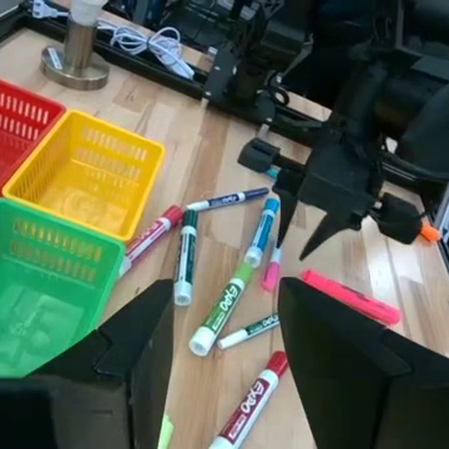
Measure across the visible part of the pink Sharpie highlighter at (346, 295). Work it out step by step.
True size: about 12.4 cm
Endpoints: (302, 275), (400, 320)
Size in the image = sqrt((400 - 302)^2 + (320 - 275)^2) = 108 px
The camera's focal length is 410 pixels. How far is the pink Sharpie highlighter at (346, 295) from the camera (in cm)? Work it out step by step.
Distance from the camera = focal length * true size / size in the image = 410 * 12.4 / 108 = 47.1 cm
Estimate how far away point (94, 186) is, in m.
0.45
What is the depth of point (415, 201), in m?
0.69
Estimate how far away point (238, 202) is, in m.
0.52
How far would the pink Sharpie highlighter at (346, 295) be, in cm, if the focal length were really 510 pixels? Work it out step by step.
Distance from the camera = focal length * true size / size in the image = 510 * 12.4 / 108 = 58.6 cm
